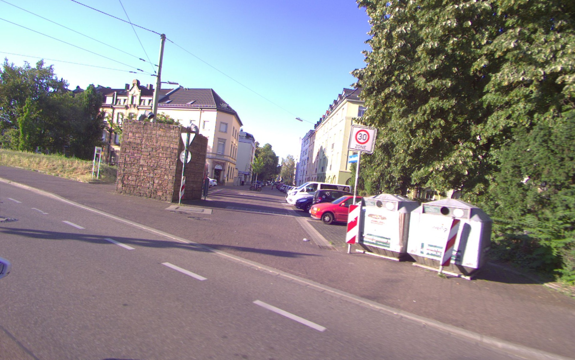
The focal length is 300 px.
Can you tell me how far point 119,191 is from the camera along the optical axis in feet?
46.9

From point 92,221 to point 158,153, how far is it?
6840 mm

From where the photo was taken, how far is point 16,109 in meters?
36.5

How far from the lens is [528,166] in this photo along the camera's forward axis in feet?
26.7

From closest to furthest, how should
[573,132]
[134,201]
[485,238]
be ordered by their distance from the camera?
[485,238]
[573,132]
[134,201]

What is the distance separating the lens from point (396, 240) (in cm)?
736

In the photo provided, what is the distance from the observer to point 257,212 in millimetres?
14783

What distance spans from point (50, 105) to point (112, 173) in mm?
22589

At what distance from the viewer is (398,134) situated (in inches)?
543

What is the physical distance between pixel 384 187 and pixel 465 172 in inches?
329

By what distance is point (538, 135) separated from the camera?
7.95 m

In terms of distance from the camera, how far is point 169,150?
45.8 ft

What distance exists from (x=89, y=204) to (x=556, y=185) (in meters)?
14.5

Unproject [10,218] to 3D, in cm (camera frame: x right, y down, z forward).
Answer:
(-628, 67, 668)

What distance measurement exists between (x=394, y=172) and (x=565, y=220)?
6.74m

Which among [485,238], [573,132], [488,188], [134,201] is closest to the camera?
[485,238]

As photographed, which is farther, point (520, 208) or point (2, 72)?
point (2, 72)

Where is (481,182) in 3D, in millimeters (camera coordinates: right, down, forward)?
(6773, -190, 10373)

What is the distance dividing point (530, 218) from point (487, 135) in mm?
3448

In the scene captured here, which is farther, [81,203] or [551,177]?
[81,203]

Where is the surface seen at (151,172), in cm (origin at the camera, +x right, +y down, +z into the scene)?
(-652, -71, 1409)

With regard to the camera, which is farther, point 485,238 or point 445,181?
point 445,181

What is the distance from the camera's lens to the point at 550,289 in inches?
249
